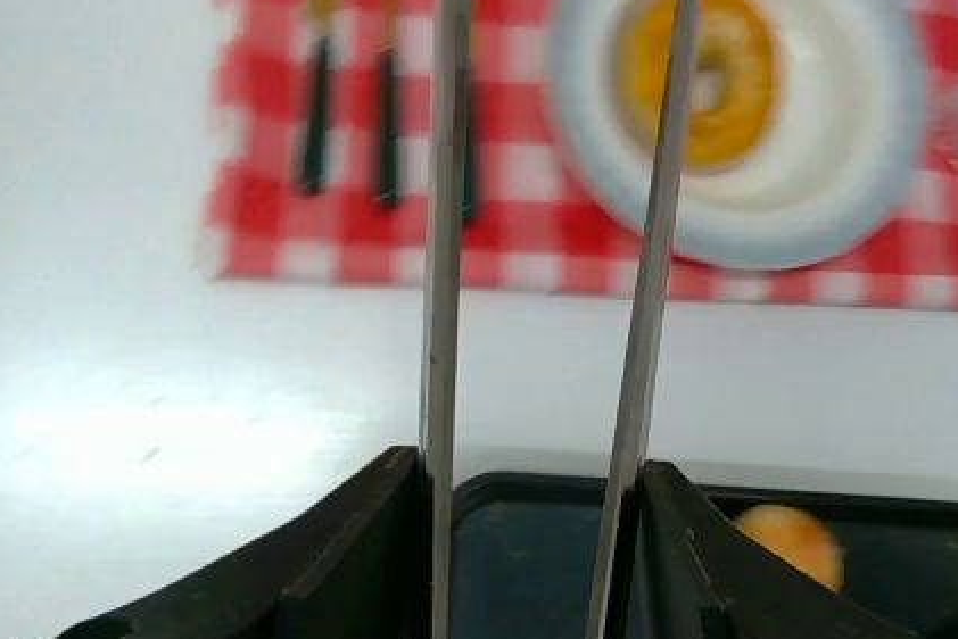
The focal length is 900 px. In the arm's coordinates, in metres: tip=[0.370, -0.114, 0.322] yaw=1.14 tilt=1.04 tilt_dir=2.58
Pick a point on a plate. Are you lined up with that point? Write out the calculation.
Plate: at (827, 171)
Where the gripper would land if it went straight down: (415, 489)
Offset right in the image ≈ 0.209 m
Offset up in the image ≈ 0.170 m
Image right, in the arm's axes = (cos(yaw), sin(yaw)) = (cos(1.14), sin(1.14)) = (0.418, 0.909)
Image up, in the arm's axes = (-sin(yaw), cos(yaw)) = (-0.909, 0.418)
Move = offset right × image right + offset up × image up = 0.209 × (0.418, 0.909) + 0.170 × (-0.909, 0.418) = (-0.067, 0.261) m
Goal = tip + move = (0.370, -0.114) + (-0.067, 0.261) = (0.303, 0.147) m
Distance to move = √((-0.067)² + 0.261²) = 0.269 m
Lined up (within 0.02 m)? 0.269 ≥ 0.02, so no
